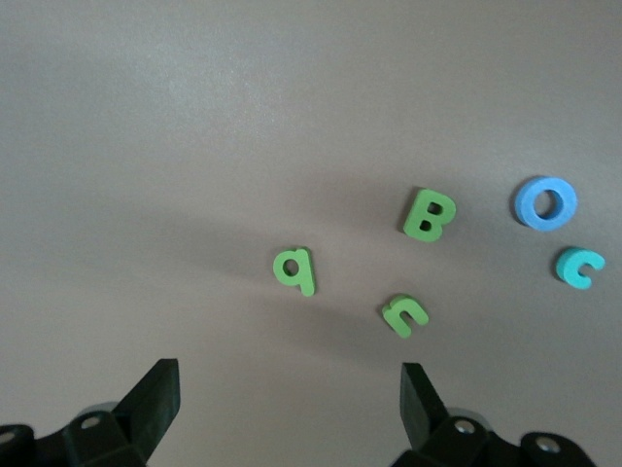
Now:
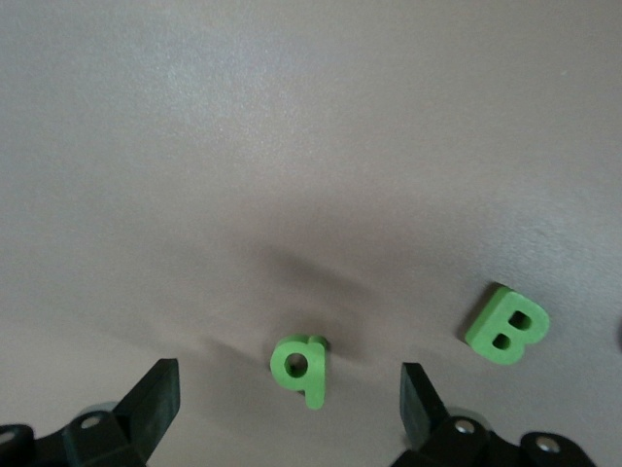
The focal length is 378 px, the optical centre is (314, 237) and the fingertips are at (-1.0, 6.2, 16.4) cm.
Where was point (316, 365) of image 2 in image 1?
[304, 265]
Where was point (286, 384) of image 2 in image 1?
[286, 282]
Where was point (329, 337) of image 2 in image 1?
[310, 245]
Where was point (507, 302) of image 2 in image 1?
[424, 197]
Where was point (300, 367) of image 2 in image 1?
[293, 268]
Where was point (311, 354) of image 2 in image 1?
[299, 258]
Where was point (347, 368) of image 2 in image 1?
[326, 265]
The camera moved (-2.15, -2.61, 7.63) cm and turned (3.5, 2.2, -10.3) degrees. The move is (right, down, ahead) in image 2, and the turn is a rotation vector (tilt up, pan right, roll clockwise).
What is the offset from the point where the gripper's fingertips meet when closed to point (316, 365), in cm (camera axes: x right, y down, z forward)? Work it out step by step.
Match in image 1: (304, 265)
Lens distortion: small
With the camera's turn undone = (304, 265) rotated by (-3.5, -2.2, 10.3) degrees = (282, 285)
Shift in y = 285 - 365 = -80 px
Pixels from centre = 285 - 237 = 48 px
Depth = (focal length × move down - pixels from centre × move ahead) / shift = (378 × (-2.61) - 48 × 7.63) / (-80) = (-986.58 - 366.24) / (-80) = -1352.82 / (-80) = 16.9 cm
Right of the camera = (x - centre x) × depth / focal length = (316 - 314) × 16.9 / 378 = 0.1 cm
Down from the camera = (y - centre y) × depth / focal length = (365 - 237) × 16.9 / 378 = 5.7 cm
Offset = (right, down, depth) - fingertips = (0.1, 5.7, 16.9) - (-1.0, 6.2, 16.4) = (1.1, -0.5, 0.5) cm
Is that point where the fingertips would close? maybe
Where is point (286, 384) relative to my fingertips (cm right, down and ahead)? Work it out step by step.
Match in image 1: (286, 282)
Lens distortion: small
With the camera's turn undone = (286, 282) rotated by (-3.5, -2.2, 10.3) degrees = (261, 299)
Shift in y = 299 - 384 = -85 px
Pixels from centre = 299 - 237 = 62 px
Depth = (focal length × move down - pixels from centre × move ahead) / shift = (378 × (-2.61) - 62 × 7.63) / (-85) = (-986.58 - 473.06) / (-85) = -1459.64 / (-85) = 17.2 cm
Right of the camera = (x - centre x) × depth / focal length = (286 - 314) × 17.2 / 378 = -1.3 cm
Down from the camera = (y - centre y) × depth / focal length = (384 - 237) × 17.2 / 378 = 6.7 cm
Offset = (right, down, depth) - fingertips = (-1.3, 6.7, 17.2) - (-1.0, 6.2, 16.4) = (-0.3, 0.5, 0.8) cm
Is that point where the fingertips would close? maybe
